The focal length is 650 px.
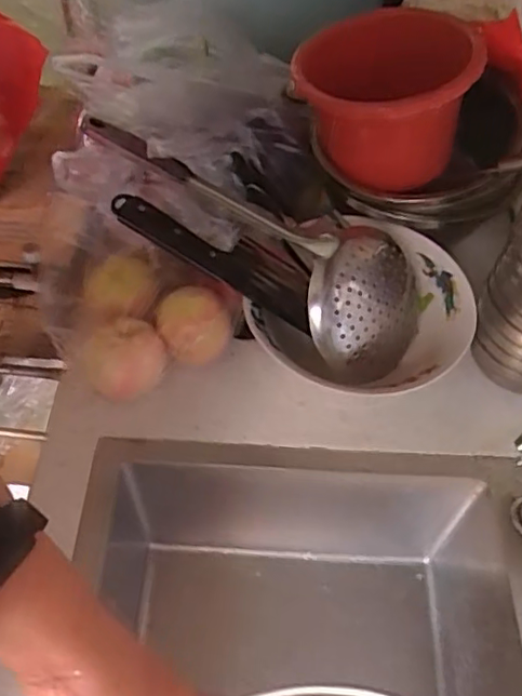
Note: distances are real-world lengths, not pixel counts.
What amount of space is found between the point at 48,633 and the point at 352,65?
0.661 metres

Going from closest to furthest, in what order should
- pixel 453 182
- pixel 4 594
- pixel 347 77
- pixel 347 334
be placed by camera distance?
1. pixel 4 594
2. pixel 347 334
3. pixel 453 182
4. pixel 347 77

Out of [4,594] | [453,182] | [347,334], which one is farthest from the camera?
[453,182]

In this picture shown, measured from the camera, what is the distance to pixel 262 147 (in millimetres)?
717

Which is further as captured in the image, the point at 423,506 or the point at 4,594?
the point at 423,506

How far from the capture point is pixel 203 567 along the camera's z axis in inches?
30.22

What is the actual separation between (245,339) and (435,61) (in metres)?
0.375

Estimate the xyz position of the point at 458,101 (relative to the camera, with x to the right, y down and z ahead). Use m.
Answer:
(0.192, -0.240, 0.616)

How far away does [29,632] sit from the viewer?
1.069 feet

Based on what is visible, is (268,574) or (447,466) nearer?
(447,466)

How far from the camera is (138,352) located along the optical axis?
618 mm

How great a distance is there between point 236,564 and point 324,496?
0.175 m

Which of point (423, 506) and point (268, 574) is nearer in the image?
point (423, 506)

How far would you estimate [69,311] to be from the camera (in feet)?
2.085

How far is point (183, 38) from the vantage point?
69.1 cm

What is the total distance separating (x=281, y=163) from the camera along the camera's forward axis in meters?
0.766

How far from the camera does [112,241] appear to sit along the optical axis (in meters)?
0.686

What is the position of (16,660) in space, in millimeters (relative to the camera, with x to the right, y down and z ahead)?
(-122, 156, 331)

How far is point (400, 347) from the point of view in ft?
2.128

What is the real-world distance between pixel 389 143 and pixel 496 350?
0.808 ft

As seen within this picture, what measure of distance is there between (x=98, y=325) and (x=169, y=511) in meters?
0.220

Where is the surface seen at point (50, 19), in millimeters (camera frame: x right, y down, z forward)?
(-268, -418, 799)

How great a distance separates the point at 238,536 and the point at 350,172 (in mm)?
450
